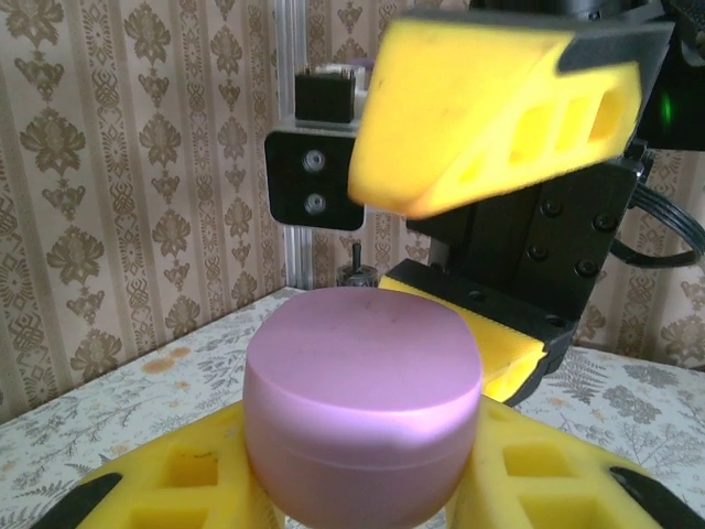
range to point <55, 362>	51.7 centimeters
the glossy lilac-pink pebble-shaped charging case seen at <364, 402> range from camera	5.7 centimeters
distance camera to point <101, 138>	53.1 centimeters
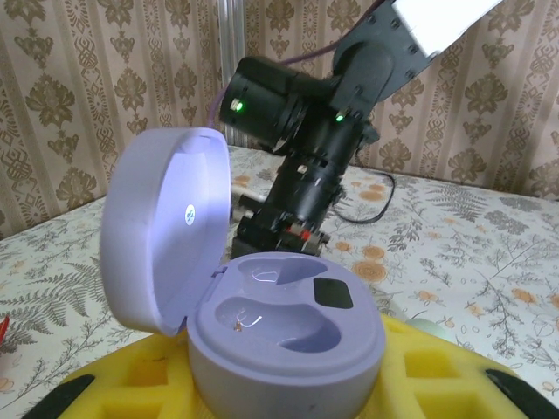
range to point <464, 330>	31.7 centimeters
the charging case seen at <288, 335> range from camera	6.8 centimeters
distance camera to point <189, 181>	8.4 centimeters
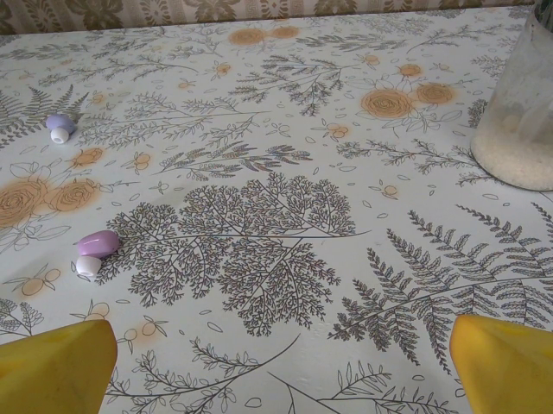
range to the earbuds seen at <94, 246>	18.6 centimeters
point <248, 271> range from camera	18.3 centimeters
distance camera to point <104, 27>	41.5 centimeters
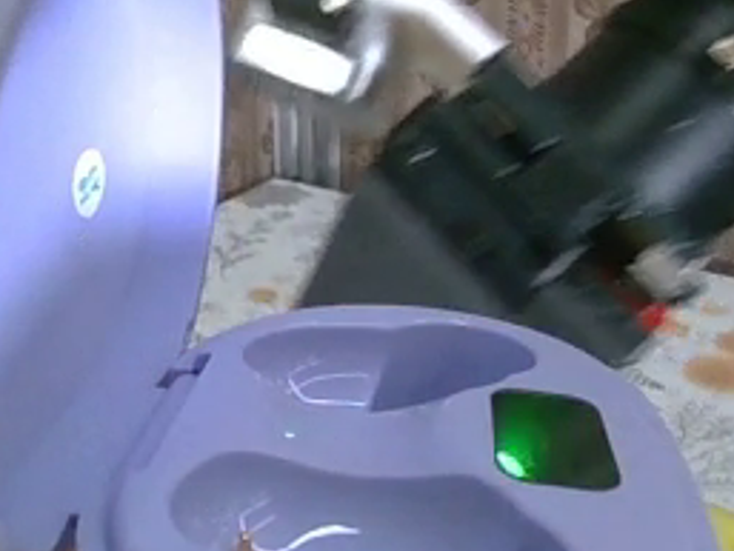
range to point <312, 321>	9.8 centimeters
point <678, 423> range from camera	57.0 centimeters
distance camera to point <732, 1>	24.2 centimeters
